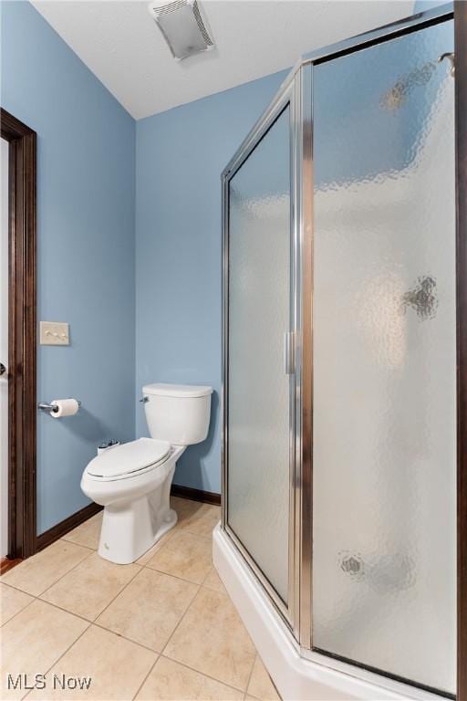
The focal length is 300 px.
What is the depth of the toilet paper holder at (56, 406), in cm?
140.7
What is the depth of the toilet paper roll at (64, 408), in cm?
142.6
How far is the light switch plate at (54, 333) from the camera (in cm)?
147.3
